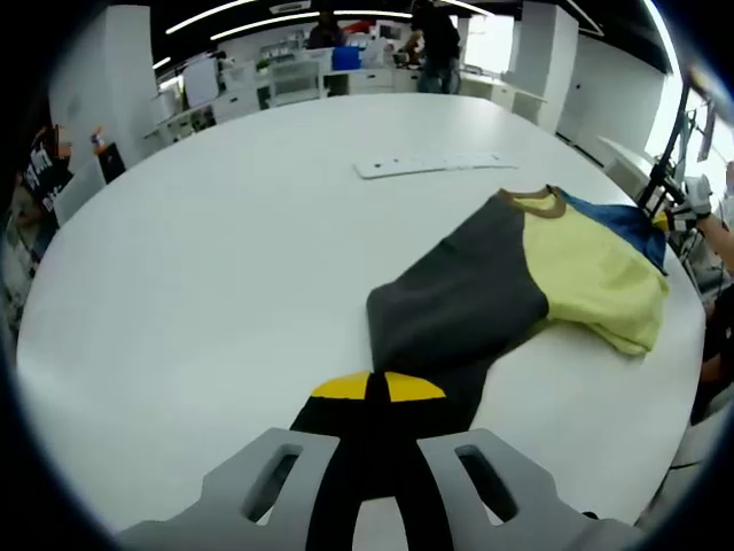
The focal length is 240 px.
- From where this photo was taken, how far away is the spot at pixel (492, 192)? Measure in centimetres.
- About 29.4cm.
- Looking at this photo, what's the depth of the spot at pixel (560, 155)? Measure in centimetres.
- About 45.0cm.
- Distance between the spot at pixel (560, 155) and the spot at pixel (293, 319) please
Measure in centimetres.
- About 70.0cm.
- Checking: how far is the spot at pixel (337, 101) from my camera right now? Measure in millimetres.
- About 611mm.
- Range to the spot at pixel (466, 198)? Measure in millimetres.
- About 282mm.
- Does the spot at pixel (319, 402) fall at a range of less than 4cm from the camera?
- No.
